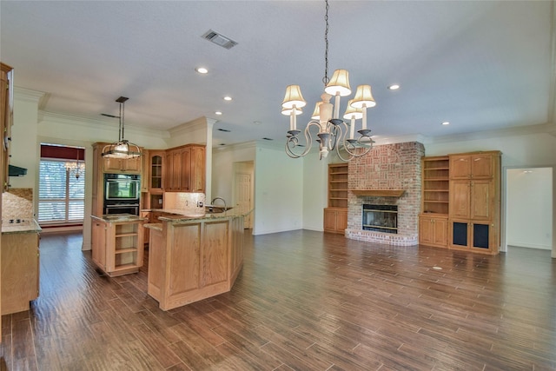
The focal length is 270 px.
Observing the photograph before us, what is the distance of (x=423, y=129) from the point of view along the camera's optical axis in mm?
6711

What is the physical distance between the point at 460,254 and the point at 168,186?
7.24 meters

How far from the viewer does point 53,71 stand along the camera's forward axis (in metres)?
3.66

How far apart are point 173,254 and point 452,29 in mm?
3758

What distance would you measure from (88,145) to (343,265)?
6.15 m

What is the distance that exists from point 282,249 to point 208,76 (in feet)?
14.1

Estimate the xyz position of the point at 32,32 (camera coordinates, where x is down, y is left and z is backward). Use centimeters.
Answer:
(-153, 246, -274)

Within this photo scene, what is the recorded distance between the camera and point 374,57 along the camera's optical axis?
3133mm

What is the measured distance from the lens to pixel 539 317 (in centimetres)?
318

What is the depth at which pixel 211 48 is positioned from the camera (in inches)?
117

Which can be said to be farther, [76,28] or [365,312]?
[365,312]

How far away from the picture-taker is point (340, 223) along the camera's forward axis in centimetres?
923

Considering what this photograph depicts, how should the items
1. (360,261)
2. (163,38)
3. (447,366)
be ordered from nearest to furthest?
(447,366)
(163,38)
(360,261)

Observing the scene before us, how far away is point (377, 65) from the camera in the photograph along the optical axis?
131 inches

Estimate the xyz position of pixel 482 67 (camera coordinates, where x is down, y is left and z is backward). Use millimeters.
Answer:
(-1447, -2506, -3355)

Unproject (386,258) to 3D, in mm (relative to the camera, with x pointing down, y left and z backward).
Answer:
(1576, -2335, -5914)

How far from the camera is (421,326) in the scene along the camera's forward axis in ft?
9.71

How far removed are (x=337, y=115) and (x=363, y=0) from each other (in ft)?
3.02

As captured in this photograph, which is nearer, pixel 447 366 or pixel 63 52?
pixel 447 366

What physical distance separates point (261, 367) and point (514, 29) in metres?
3.80

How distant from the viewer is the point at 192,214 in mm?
5934

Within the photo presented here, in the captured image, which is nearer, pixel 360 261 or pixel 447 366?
pixel 447 366

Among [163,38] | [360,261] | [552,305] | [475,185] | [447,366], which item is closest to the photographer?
[447,366]
